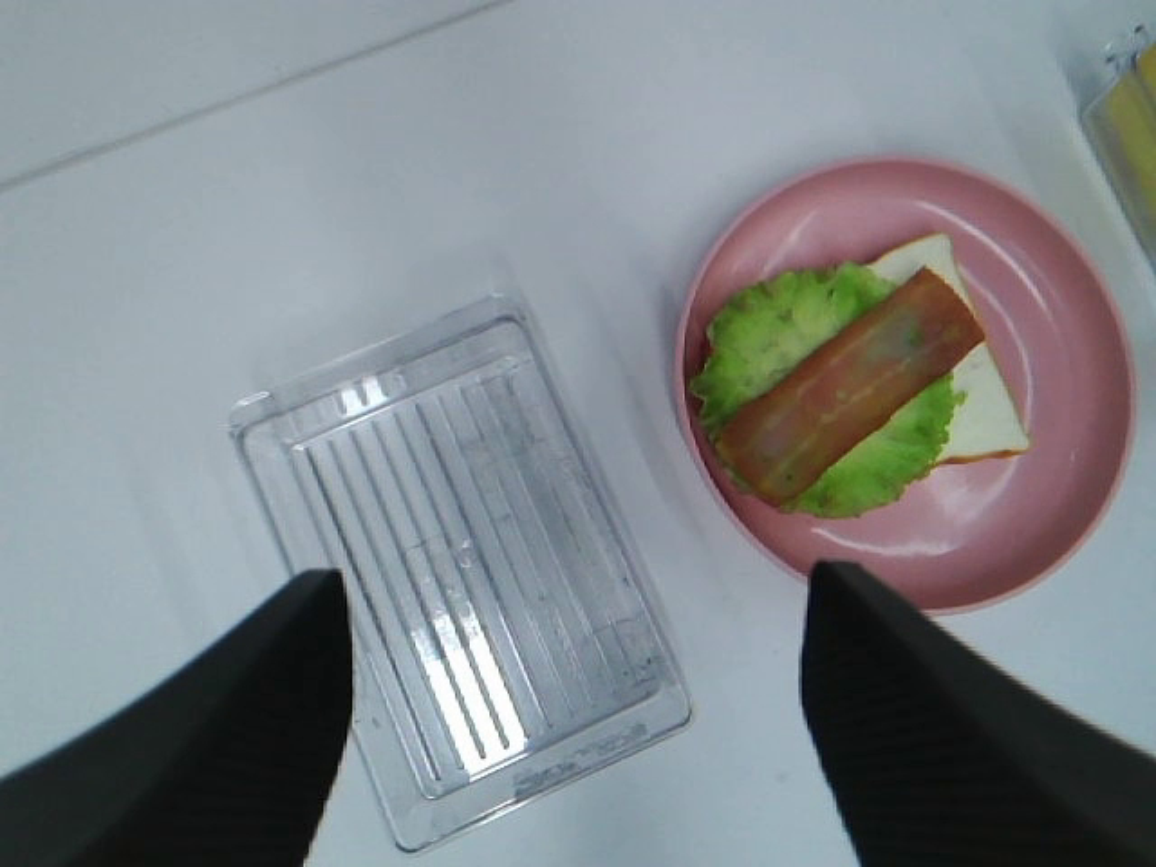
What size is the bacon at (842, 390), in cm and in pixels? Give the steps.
Real size: about 12.6 cm
Edge pixels: (739, 476), (958, 296)
Size in pixels = sqrt((958 - 739)^2 + (476 - 296)^2) = 283 px
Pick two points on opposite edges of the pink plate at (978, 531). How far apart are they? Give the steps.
Real size: about 20.7 cm
Edge pixels: (683, 318), (1129, 439)
Size in pixels = sqrt((1129 - 683)^2 + (439 - 318)^2) = 462 px
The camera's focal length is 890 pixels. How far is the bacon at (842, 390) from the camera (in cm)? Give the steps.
Depth = focal length * real size / size in pixels = 890 * 12.6 / 283 = 39.6 cm
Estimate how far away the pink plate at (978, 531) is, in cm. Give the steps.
Depth = focal length * real size / size in pixels = 890 * 20.7 / 462 = 39.9 cm
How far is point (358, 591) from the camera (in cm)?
41.4
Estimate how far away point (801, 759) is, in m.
0.411
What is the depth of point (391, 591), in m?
0.415
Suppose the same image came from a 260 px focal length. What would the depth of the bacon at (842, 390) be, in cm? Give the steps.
Depth = focal length * real size / size in pixels = 260 * 12.6 / 283 = 11.6 cm
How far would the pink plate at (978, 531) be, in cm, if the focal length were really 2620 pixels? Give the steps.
Depth = focal length * real size / size in pixels = 2620 * 20.7 / 462 = 117.4 cm
